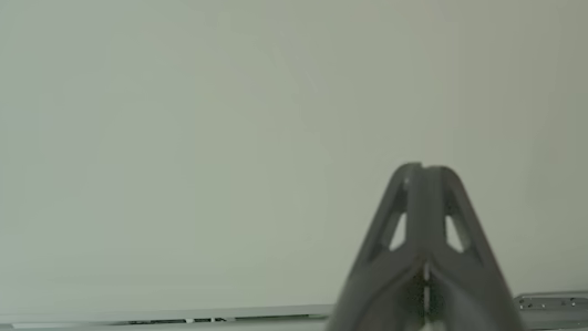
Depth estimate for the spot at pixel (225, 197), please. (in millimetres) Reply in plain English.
The spot at pixel (225, 197) is at a depth of 817 millimetres.
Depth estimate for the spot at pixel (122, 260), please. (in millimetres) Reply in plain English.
The spot at pixel (122, 260) is at a depth of 914 millimetres.
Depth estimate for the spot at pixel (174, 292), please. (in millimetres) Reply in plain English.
The spot at pixel (174, 292) is at a depth of 955 millimetres.
